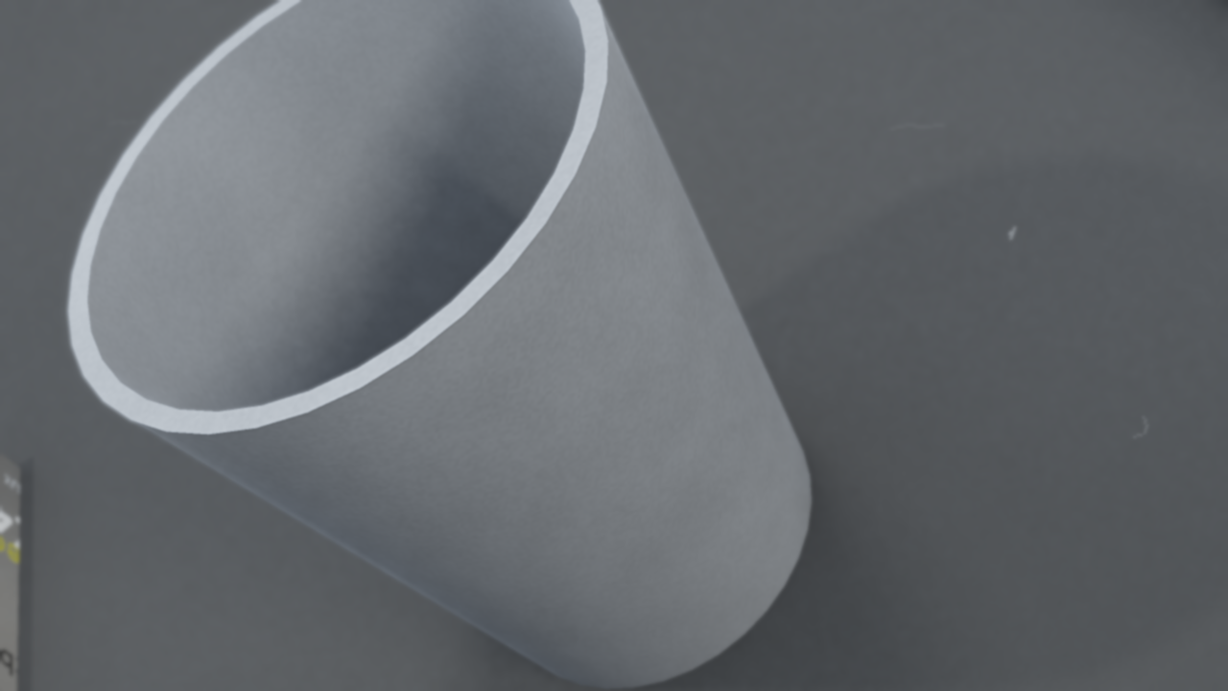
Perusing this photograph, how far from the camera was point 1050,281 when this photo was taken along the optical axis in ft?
0.91

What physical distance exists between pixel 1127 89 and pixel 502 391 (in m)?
0.14

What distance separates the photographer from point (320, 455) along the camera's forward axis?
0.671 feet

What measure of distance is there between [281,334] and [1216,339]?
13.6 centimetres

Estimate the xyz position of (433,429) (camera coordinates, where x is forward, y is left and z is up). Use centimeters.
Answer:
(20.4, 2.1, -1.0)

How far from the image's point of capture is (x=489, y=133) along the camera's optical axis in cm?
26.2

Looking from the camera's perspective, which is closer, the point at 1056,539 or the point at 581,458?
the point at 581,458

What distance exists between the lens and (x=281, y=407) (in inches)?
7.82

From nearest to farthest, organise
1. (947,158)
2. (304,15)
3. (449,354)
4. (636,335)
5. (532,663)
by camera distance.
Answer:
(449,354) < (636,335) < (304,15) < (532,663) < (947,158)

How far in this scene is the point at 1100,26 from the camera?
0.998 ft

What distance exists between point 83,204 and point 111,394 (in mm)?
223

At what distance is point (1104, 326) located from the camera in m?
0.27

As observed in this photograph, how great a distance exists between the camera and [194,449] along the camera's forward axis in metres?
0.21

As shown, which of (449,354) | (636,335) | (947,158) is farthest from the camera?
(947,158)

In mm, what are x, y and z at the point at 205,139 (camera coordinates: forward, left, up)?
(250, 58, 29)

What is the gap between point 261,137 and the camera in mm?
255

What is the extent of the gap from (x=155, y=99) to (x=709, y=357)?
246 millimetres

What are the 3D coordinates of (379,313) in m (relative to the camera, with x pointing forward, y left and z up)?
(0.274, 0.036, 0.005)

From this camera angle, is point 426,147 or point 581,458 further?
point 426,147

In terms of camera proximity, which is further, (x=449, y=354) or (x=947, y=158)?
(x=947, y=158)

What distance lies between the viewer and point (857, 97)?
0.32m

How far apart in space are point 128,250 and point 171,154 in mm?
16

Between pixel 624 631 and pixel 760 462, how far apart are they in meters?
0.03
